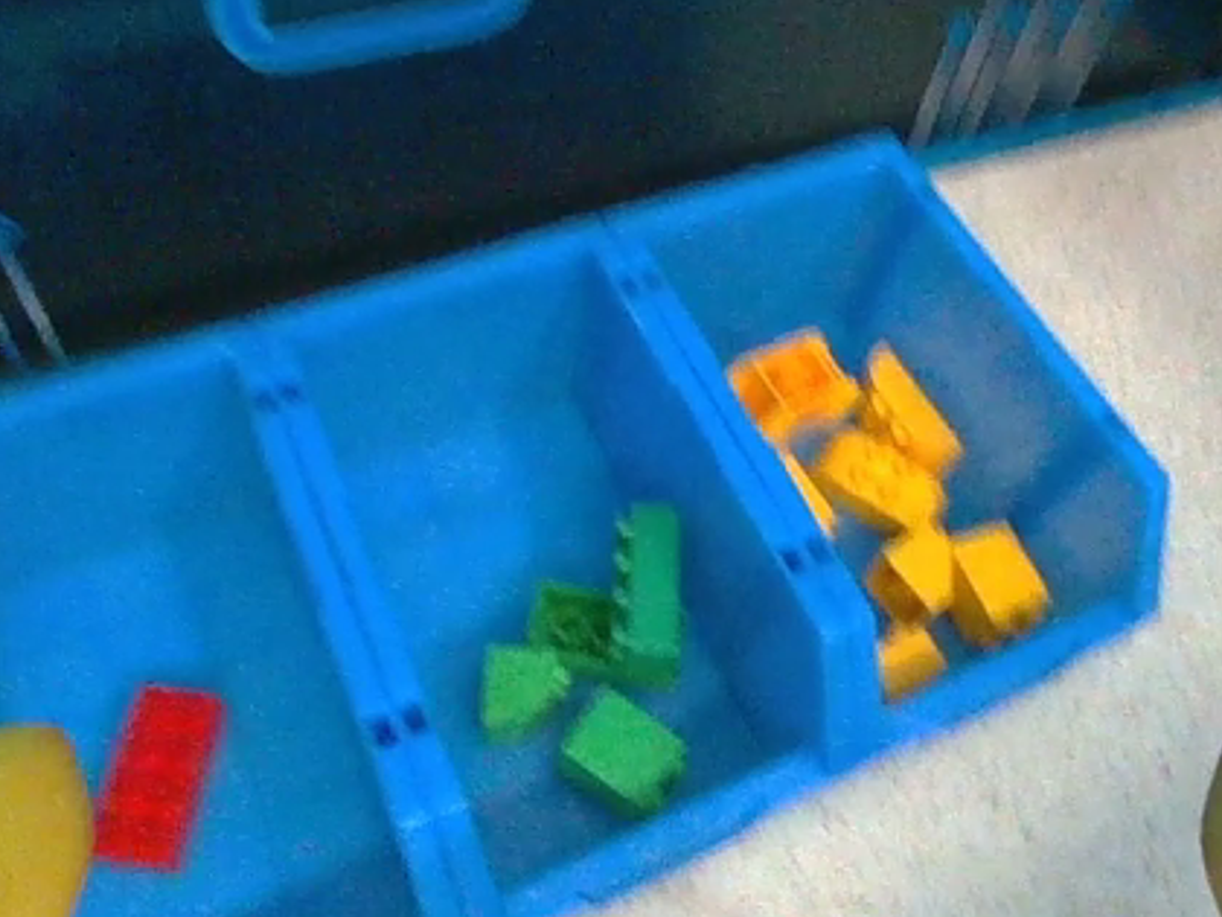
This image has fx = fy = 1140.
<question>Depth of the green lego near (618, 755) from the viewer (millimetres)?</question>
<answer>That's 438 mm.</answer>
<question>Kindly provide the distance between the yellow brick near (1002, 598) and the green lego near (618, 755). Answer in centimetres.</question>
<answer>The distance is about 18.2 cm.</answer>
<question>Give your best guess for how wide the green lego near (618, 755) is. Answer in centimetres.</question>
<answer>I'd say 4.5 cm.</answer>
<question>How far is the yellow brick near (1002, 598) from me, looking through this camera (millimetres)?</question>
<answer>Depth: 491 mm.</answer>
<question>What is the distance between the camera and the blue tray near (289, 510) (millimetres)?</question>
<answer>It's 398 mm away.</answer>
